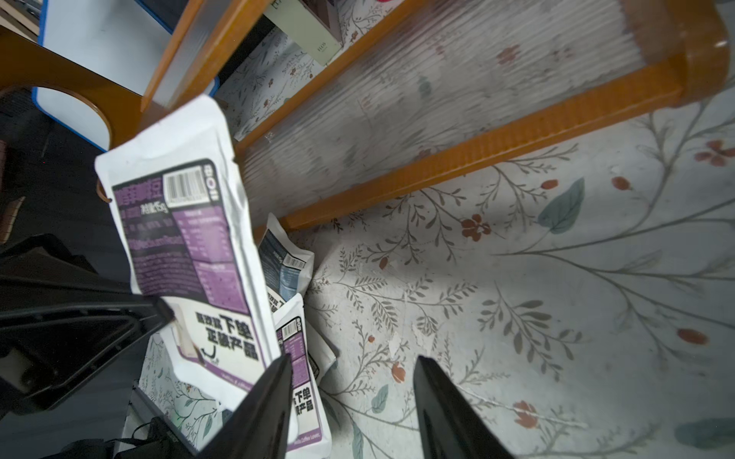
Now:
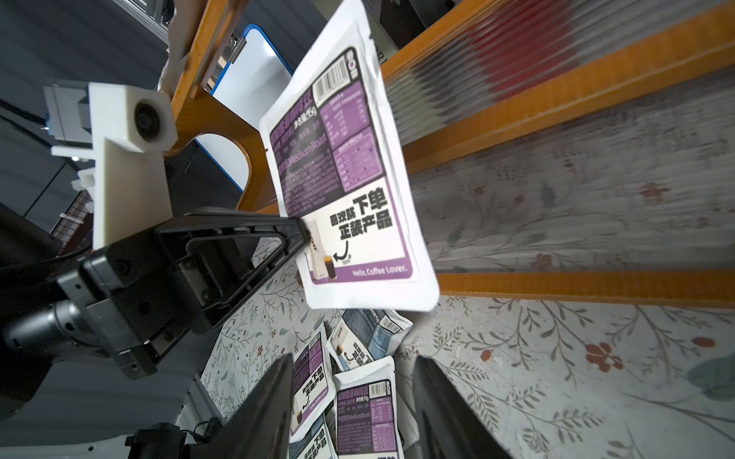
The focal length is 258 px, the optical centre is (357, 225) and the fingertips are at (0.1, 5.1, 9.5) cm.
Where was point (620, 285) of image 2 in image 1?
[478, 149]
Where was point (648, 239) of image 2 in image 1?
[506, 105]
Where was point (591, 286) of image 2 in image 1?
[456, 159]
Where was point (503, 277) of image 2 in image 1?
[386, 177]
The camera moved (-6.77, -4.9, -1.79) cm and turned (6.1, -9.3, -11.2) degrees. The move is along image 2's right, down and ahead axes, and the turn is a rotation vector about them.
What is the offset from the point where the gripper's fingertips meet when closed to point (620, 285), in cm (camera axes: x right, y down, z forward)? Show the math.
Same point in image 1: (478, 149)
Lens distortion: small, but non-square pixels can throw off triangulation
Estimated depth ~ 17.7 cm
Right of the camera ~ 18.2 cm
Down from the camera ~ 3.9 cm
Offset = (right, down, depth) - fingertips = (18.2, 3.9, 17.7) - (0.1, 5.1, 9.5) = (18.1, -1.2, 8.2) cm
Between the fingers? no
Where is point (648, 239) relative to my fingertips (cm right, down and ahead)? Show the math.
Same point in image 1: (506, 105)
Lens distortion: small, but non-square pixels can throw off triangulation
Estimated depth ~ 19.5 cm
Right of the camera = (x - centre x) * depth / focal length = (648 - 357) * 19.5 / 258 = 22.0 cm
Down from the camera = (y - centre y) * depth / focal length = (239 - 225) * 19.5 / 258 = 1.1 cm
Offset = (right, down, depth) - fingertips = (22.0, 1.1, 19.5) - (0.1, 5.1, 9.5) = (21.9, -4.0, 10.0) cm
Between the fingers? no
